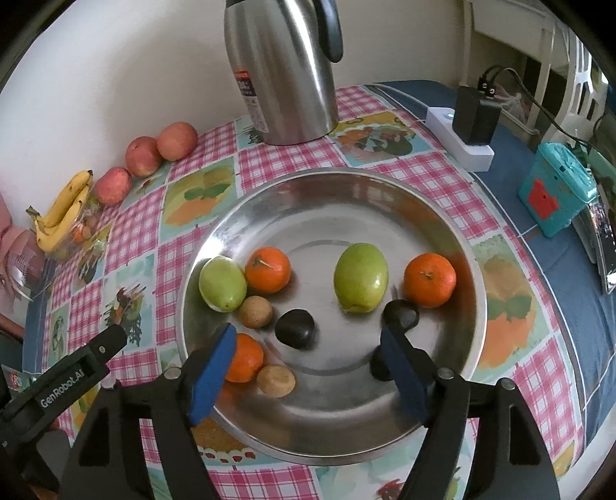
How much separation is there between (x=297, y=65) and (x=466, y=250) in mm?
255

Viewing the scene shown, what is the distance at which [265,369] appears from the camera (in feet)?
0.492

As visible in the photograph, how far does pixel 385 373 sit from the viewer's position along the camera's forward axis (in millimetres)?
138

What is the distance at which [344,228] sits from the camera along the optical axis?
210 mm

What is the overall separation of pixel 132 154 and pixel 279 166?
289mm

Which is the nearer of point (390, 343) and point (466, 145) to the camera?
point (390, 343)

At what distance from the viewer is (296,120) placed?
25.8cm

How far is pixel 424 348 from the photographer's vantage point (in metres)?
0.150

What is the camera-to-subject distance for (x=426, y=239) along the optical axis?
0.178 meters

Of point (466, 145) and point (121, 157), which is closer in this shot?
point (466, 145)

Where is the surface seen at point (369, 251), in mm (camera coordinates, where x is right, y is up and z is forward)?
(43, 9, 159)

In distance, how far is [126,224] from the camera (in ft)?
0.936

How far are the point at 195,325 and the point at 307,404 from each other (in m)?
0.107

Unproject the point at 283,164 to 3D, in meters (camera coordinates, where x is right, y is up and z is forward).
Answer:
(-0.028, 0.120, 0.265)

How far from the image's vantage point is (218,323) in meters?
0.186

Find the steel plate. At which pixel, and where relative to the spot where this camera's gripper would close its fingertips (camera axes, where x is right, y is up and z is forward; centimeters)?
[270, 200], offset (-3.6, 9.6, 8.5)

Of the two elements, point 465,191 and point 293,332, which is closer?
point 293,332

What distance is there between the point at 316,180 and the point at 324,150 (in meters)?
0.088
